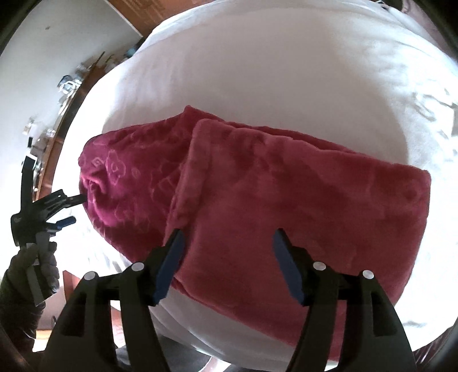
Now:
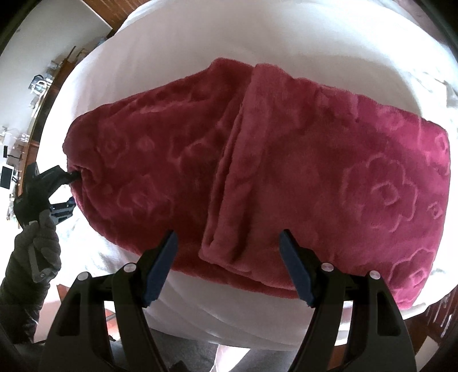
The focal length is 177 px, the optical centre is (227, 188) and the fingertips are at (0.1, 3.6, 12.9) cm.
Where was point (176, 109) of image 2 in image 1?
[155, 148]
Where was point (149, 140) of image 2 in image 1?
[137, 170]
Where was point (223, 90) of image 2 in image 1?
[187, 137]
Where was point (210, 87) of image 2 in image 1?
[179, 133]
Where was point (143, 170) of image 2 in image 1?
[132, 193]
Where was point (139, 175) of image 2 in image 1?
[130, 196]
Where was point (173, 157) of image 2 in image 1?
[150, 187]
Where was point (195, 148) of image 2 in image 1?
[164, 183]
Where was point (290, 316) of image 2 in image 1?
[247, 338]
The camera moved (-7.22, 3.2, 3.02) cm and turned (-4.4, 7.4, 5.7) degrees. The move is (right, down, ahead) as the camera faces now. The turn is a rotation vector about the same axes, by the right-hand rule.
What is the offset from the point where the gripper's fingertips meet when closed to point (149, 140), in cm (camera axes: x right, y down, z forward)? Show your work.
In image 1: (137, 170)
Lens distortion: too large to triangulate
Depth by eye ≈ 19.7 cm
Right of the camera ≈ -9.6 cm
Down from the camera ≈ -5.9 cm
Offset = (right, down, depth) − fingertips = (-9.6, -5.9, 19.7) − (0.1, 3.6, 12.9) = (-9.7, -9.5, 6.8) cm
Between the fingers? no
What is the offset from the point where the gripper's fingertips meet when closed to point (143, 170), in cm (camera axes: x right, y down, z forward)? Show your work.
In image 1: (132, 193)
Lens distortion: too large to triangulate
Depth by eye ≈ 20.1 cm
Right of the camera ≈ -10.4 cm
Down from the camera ≈ -2.2 cm
Offset = (right, down, depth) − fingertips = (-10.4, -2.2, 20.1) − (0.1, 3.6, 12.9) = (-10.5, -5.8, 7.2) cm
Between the fingers? no
